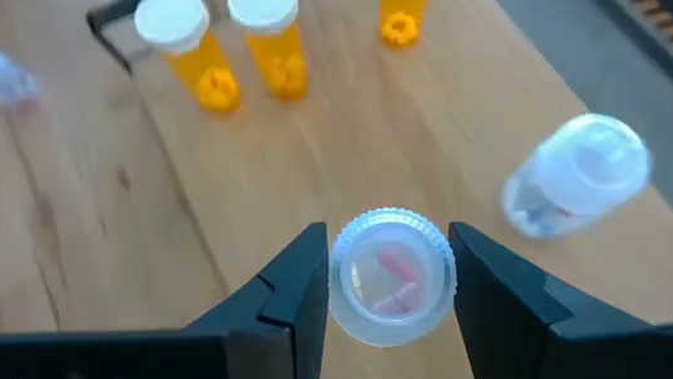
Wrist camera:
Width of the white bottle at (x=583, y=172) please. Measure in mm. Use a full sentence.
The width across the white bottle at (x=583, y=172) works out to 32 millimetres.
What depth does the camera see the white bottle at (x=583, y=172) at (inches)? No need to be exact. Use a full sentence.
The white bottle at (x=583, y=172) is at a depth of 5 inches.
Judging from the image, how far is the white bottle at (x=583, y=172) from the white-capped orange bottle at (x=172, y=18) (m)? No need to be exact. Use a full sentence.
As the crow flies, the white bottle at (x=583, y=172) to the white-capped orange bottle at (x=172, y=18) is 0.16 metres.
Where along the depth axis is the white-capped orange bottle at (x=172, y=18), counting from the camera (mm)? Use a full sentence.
Looking through the camera, the white-capped orange bottle at (x=172, y=18) is about 156 millimetres away.
